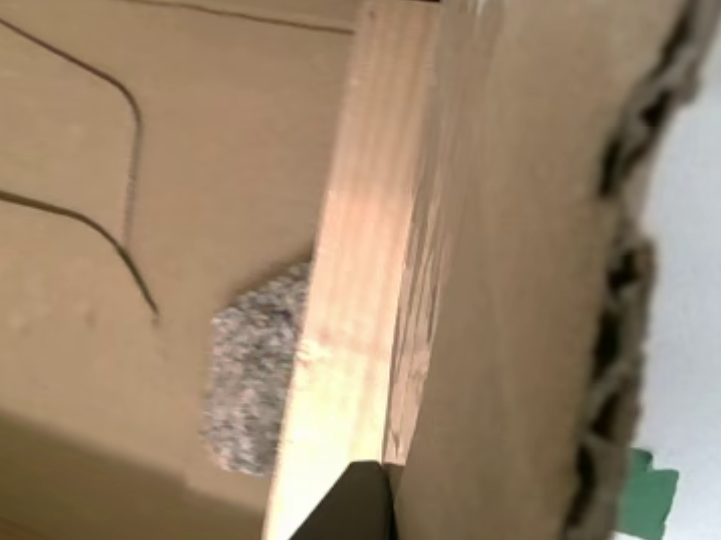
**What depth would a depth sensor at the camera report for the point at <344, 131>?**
161 mm

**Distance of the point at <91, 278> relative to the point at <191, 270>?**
40 mm

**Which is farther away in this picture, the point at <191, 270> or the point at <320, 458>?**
the point at <191, 270>

